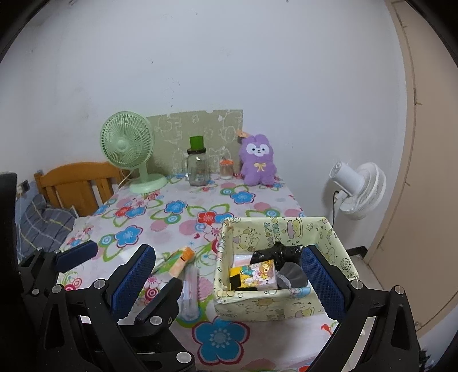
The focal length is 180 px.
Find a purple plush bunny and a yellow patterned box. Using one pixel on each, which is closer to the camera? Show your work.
Purple plush bunny: pixel (256, 152), depth ≈ 65.8 cm
Yellow patterned box: pixel (245, 234), depth ≈ 31.8 cm
Comparison: 31.8 < 65.8
Closer to the camera: yellow patterned box
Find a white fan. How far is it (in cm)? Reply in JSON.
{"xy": [363, 186], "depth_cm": 60.2}
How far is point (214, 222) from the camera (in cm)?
46.7
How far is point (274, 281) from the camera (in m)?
0.231
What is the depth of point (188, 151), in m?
0.621
